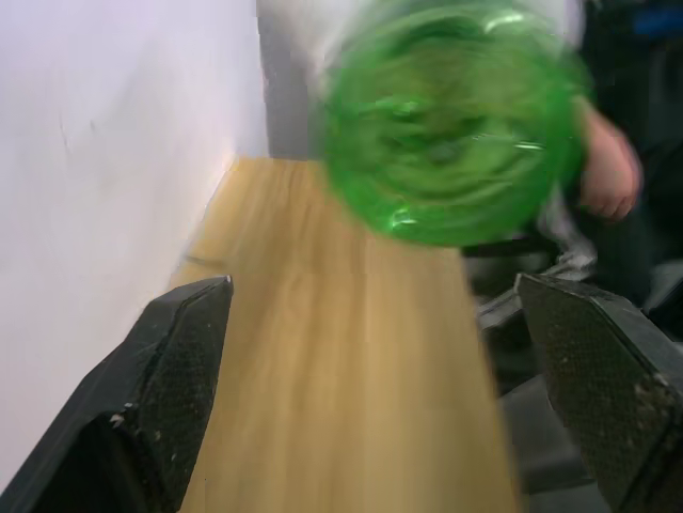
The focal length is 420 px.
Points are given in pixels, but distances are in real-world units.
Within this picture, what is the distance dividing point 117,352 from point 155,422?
0.043ft

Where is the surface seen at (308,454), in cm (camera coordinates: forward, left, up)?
(29.7, 2.2, -14.2)

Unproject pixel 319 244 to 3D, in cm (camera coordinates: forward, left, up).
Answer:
(47.7, 2.3, 1.1)

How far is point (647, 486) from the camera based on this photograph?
6.3 cm

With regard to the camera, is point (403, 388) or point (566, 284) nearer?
point (566, 284)

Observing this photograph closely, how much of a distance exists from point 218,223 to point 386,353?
0.882 ft

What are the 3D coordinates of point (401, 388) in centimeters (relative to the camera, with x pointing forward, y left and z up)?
(33.4, -4.9, -10.6)

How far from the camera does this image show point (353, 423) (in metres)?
0.313

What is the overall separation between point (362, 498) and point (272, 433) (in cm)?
7.9

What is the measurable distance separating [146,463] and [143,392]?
11 mm

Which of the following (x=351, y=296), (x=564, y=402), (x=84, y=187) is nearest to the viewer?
(x=564, y=402)

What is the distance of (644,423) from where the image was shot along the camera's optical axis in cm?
6.2

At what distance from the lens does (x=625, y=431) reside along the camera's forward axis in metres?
0.066

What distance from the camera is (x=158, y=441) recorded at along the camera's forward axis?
0.063m

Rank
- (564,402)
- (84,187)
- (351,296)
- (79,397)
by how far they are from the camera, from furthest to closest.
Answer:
(351,296) → (84,187) → (564,402) → (79,397)

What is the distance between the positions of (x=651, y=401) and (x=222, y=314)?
0.080m

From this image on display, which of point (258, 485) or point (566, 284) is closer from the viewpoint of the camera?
point (566, 284)

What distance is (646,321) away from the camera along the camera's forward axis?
2.78 inches

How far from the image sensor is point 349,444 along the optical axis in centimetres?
30.1

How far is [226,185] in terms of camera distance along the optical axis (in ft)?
1.857

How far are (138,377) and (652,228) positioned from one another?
990 mm

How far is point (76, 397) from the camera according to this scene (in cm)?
6.1
